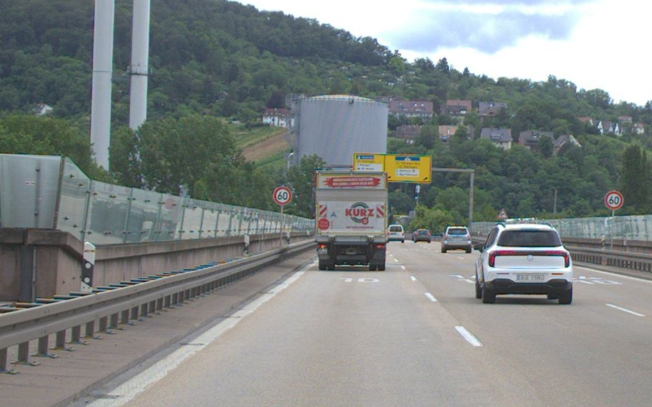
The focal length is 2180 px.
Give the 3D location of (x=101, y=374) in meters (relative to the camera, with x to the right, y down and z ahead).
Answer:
(-2.17, 1.64, 21.17)

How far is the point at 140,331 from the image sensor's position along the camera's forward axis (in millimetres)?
28663

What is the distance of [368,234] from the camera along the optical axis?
7621cm

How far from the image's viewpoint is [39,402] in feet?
58.2

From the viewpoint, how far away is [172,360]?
81.1ft

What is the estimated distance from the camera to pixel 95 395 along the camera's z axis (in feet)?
63.2

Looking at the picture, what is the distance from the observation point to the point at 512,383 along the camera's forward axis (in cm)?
2150

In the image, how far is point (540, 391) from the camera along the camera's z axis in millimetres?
20520

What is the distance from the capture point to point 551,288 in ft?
145

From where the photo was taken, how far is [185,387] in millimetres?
20543

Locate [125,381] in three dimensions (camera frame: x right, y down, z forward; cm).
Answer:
(-193, 171, 2120)
